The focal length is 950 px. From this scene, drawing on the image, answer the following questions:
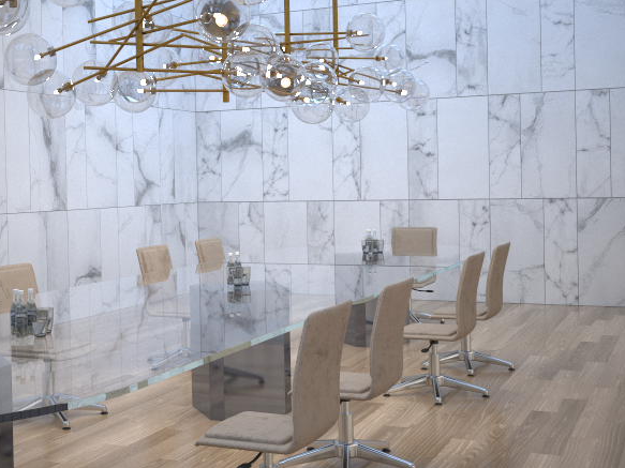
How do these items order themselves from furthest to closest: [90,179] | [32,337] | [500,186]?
[500,186], [90,179], [32,337]

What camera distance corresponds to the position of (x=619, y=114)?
11.0 meters

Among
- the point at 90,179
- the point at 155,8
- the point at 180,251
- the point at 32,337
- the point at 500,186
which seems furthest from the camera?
the point at 180,251

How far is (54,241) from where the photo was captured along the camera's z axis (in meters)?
10.1

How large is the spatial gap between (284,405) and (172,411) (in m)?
0.76

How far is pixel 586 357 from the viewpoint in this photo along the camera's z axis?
8.13 metres

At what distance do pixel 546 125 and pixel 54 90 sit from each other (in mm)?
7346

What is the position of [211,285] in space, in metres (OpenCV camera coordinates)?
(-0.67, 0.34, 6.33)

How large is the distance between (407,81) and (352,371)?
235 cm

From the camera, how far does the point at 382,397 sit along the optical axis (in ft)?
22.0

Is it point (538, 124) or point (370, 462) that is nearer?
point (370, 462)

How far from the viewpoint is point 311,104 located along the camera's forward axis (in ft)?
19.0

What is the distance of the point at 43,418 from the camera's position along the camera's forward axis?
6.18m

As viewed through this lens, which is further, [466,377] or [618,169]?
[618,169]

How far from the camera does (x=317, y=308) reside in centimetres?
511

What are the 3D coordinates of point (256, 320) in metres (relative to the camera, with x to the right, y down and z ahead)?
(-0.28, 0.43, 4.70)

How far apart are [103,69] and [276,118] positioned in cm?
750

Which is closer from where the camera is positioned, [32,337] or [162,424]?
[32,337]

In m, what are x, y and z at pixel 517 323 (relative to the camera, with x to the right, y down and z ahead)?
(2.10, 0.92, 9.97)

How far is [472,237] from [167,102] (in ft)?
14.0

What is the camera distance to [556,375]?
7405 mm

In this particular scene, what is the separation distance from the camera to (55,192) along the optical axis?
10.1 m

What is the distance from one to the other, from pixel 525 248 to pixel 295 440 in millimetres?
8088
